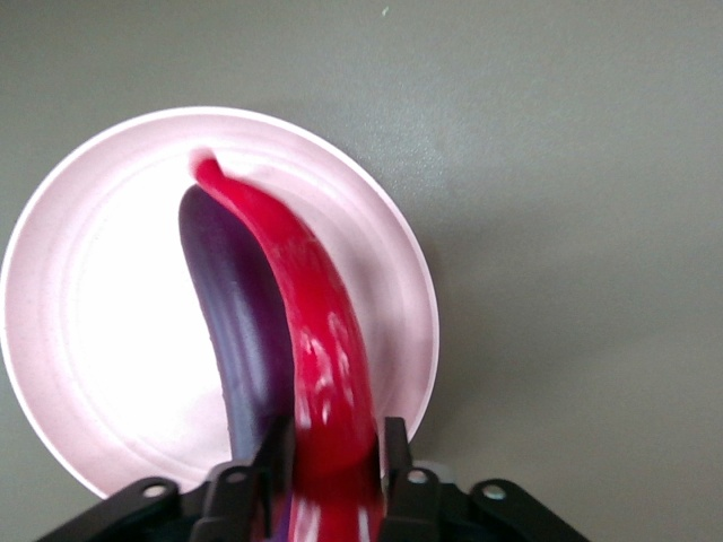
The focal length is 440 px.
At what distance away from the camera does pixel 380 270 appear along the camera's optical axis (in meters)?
0.206

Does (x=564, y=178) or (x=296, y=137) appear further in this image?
(x=564, y=178)

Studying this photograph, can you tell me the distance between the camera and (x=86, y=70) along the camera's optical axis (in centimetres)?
20.9

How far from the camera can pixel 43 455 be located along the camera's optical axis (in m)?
0.235

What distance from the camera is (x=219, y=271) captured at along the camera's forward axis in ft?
0.535

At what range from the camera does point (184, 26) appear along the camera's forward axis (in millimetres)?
205

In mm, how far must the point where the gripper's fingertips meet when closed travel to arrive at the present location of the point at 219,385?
83

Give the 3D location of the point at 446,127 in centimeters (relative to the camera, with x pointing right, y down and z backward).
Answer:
(3.9, -7.0, -20.6)

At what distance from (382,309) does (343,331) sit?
71 millimetres

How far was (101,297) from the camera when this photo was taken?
0.213 meters

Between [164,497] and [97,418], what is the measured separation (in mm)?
139

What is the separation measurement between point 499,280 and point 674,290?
86 mm

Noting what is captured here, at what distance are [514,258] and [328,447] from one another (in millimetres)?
131

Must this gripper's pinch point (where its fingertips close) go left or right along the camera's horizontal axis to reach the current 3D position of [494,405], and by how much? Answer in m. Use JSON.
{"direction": "right", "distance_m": 0.077}

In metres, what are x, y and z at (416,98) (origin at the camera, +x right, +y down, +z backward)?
(0.024, -0.083, -0.205)

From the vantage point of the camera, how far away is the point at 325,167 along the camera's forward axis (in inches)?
7.60

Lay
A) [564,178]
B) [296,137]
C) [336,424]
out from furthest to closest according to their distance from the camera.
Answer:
[564,178]
[296,137]
[336,424]

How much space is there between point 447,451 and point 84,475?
17.8cm

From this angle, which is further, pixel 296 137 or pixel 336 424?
pixel 296 137

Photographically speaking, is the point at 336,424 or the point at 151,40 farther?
the point at 151,40

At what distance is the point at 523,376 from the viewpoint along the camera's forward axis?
0.221 metres

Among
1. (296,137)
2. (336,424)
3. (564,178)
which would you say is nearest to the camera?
(336,424)

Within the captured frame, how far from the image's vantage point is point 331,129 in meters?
0.208

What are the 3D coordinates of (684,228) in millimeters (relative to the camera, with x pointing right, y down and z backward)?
(153, -23, -208)

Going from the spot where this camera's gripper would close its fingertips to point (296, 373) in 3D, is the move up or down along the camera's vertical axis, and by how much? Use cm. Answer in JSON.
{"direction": "up", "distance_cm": 3.1}

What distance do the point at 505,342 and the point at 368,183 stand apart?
10.6cm

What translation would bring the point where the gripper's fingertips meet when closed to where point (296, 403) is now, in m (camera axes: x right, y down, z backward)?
(-0.012, -0.021, 0.024)
